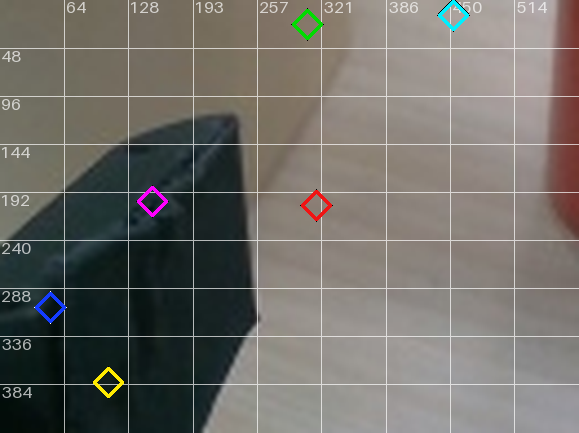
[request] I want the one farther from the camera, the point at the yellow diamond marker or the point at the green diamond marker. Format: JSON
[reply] {"result": "point at the green diamond marker"}
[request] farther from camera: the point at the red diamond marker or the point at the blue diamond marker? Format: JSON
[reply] {"result": "point at the red diamond marker"}
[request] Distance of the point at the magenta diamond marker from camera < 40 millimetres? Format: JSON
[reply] {"result": false}
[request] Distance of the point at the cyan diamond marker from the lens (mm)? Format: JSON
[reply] {"result_mm": 291}
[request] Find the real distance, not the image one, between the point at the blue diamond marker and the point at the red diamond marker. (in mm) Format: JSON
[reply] {"result_mm": 189}
